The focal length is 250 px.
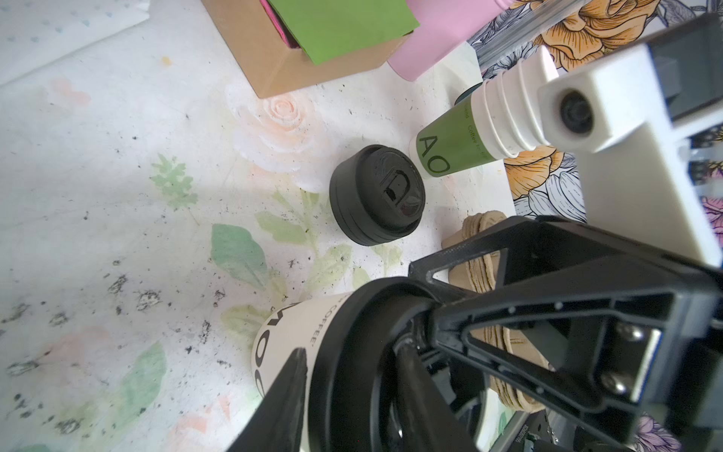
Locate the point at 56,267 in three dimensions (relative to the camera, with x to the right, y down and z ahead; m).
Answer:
(-0.147, 0.023, 0.126)

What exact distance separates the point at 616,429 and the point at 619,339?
0.105 feet

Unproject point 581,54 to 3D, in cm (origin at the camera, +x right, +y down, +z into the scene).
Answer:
(51.4, -33.9, 56.6)

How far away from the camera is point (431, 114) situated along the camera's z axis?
42.0cm

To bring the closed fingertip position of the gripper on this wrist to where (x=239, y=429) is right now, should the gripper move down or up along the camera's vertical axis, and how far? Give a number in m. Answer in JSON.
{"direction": "down", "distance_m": 0.074}

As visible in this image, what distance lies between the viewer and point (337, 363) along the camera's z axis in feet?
0.29

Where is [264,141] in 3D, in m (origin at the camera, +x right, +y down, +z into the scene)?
(-0.074, -0.060, 0.214)

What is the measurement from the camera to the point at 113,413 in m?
0.13

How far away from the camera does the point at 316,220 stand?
23.1 cm

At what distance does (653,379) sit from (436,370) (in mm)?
73

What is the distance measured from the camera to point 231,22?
195 millimetres

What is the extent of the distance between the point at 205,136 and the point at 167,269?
0.09 metres

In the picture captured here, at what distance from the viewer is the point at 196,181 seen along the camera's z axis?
0.17 metres

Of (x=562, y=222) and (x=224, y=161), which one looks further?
(x=224, y=161)

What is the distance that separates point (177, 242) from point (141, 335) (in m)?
0.05

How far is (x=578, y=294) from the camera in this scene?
3.57 inches

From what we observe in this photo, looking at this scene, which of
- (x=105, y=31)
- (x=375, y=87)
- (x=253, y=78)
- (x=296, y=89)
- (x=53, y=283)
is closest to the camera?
(x=53, y=283)

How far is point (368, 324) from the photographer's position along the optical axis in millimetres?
98

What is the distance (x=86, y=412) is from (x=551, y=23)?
3.036 feet

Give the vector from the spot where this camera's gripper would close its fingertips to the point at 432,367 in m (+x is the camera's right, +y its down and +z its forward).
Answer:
(0.035, 0.009, 0.015)

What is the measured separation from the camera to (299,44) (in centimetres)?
18.4

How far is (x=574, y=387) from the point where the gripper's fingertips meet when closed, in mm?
93

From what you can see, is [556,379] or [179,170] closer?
[556,379]

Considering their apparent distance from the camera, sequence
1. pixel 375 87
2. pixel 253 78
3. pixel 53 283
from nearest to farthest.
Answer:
pixel 53 283, pixel 253 78, pixel 375 87

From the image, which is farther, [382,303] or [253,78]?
[253,78]

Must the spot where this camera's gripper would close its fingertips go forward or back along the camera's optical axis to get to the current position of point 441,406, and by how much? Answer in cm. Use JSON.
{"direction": "back", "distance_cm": 2.8}

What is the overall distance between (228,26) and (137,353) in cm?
21.9
